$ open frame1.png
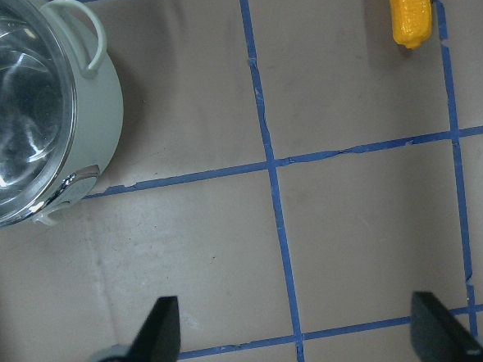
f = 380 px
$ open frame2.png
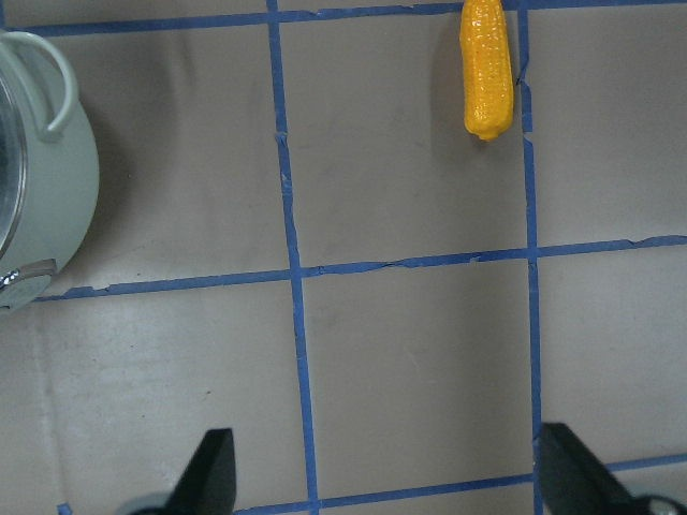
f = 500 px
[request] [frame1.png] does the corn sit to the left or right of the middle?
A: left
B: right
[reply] B: right
